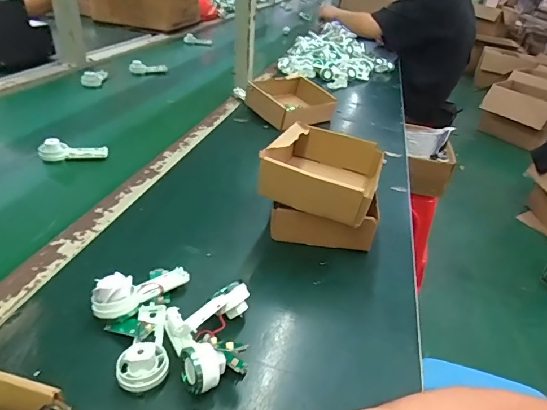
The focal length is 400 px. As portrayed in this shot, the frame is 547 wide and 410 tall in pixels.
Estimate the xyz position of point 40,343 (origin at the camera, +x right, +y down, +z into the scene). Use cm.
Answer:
(-20.4, 12.4, 39.0)

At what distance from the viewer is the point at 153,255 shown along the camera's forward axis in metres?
0.50

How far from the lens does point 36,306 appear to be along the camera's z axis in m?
0.42

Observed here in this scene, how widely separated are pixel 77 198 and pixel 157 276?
259mm

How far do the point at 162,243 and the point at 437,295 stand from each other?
132.1 cm

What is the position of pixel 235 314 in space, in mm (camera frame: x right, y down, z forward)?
(-36, 112, 416)

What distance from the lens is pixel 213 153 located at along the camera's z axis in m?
0.74

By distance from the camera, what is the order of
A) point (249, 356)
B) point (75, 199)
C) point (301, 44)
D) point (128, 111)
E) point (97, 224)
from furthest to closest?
point (301, 44), point (128, 111), point (75, 199), point (97, 224), point (249, 356)

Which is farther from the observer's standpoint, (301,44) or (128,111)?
(301,44)

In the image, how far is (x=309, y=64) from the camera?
48.96 inches

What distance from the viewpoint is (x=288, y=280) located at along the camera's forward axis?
1.573 ft

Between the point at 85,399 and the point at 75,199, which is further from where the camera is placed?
the point at 75,199

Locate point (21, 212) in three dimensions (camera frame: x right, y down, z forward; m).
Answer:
(-0.319, 0.011, 0.570)

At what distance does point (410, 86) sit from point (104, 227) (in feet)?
5.42

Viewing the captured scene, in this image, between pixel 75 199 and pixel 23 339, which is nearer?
pixel 23 339

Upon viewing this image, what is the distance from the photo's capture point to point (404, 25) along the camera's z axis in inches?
59.41

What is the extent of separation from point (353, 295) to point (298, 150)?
0.25m

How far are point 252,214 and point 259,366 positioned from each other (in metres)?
0.25

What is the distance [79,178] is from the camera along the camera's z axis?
2.197 feet

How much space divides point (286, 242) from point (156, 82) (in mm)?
722

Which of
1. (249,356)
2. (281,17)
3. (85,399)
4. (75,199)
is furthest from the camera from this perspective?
(281,17)

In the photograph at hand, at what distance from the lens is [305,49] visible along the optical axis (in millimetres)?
1314

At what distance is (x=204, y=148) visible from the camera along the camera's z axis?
75.4cm
